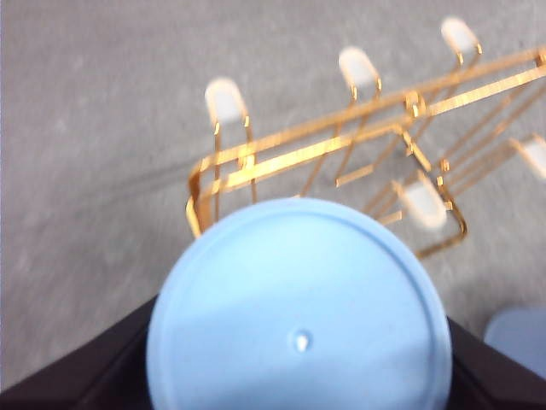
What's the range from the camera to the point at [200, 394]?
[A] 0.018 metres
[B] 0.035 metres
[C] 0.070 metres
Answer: C
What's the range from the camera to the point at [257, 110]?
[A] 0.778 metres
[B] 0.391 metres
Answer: B
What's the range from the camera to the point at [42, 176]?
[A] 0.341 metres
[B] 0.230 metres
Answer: A
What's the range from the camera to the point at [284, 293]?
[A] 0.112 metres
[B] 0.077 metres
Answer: B
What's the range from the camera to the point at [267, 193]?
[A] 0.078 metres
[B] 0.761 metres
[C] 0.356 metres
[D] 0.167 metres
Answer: C
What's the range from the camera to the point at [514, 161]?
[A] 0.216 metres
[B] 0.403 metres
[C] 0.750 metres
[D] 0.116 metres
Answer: B
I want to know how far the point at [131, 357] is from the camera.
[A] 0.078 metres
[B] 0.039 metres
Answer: A
